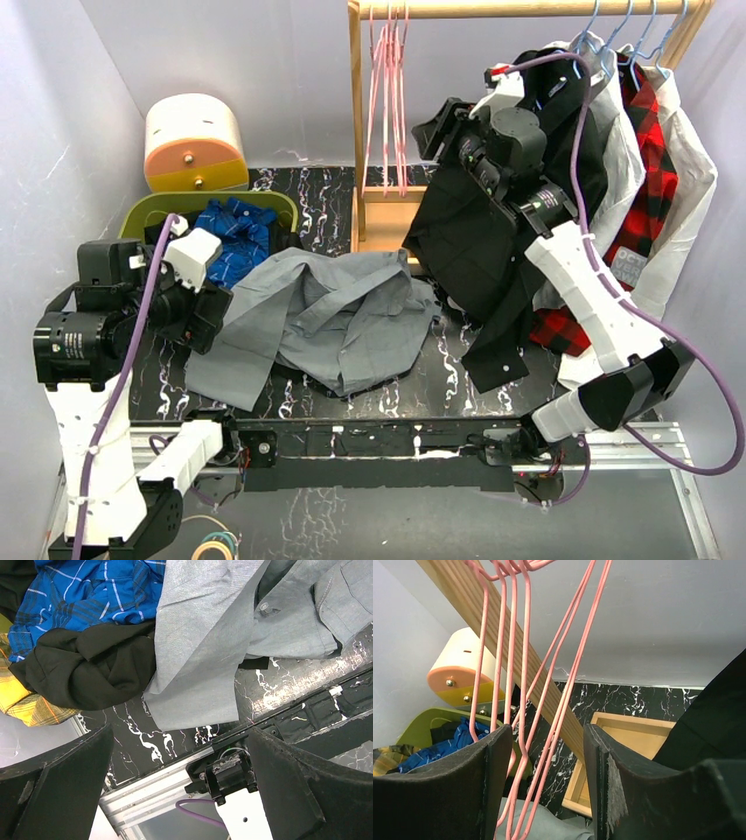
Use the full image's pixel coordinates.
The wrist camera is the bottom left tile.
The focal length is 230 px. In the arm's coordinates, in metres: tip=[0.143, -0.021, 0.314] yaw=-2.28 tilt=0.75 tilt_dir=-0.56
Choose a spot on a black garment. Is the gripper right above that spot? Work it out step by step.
Black garment: at (94, 665)
Spot straight below the gripper: (203, 692)
Gap right in the image ~ -0.123 m
Gap up in the image ~ 0.046 m
Image right, in the arm's axes = (cos(yaw), sin(yaw)) = (cos(-2.28), sin(-2.28)) = (-0.651, -0.759)
Image up, in the arm's axes = (-sin(yaw), cos(yaw)) = (0.759, -0.651)
Move = gap right * image right + gap up * image up = -0.123 * (-0.651, -0.759) + 0.046 * (0.759, -0.651) = (0.115, 0.063) m
New position = tip + move = (0.143, -0.021) + (0.115, 0.063) = (0.258, 0.042) m
Length of the move = sqrt(0.115**2 + 0.063**2) = 0.131 m
Lined up (within 0.02 m)? 0.131 >= 0.02, so no
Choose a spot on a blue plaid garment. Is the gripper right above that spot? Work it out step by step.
Blue plaid garment: at (87, 595)
Spot straight below the gripper: (203, 692)
Gap right in the image ~ -0.181 m
Gap up in the image ~ 0.159 m
Image right, in the arm's axes = (cos(yaw), sin(yaw)) = (cos(-2.28), sin(-2.28)) = (-0.651, -0.759)
Image up, in the arm's axes = (-sin(yaw), cos(yaw)) = (0.759, -0.651)
Move = gap right * image right + gap up * image up = -0.181 * (-0.651, -0.759) + 0.159 * (0.759, -0.651) = (0.239, 0.034) m
New position = tip + move = (0.143, -0.021) + (0.239, 0.034) = (0.382, 0.013) m
Length of the move = sqrt(0.239**2 + 0.034**2) = 0.241 m
Lined up (within 0.02 m)? 0.241 >= 0.02, so no
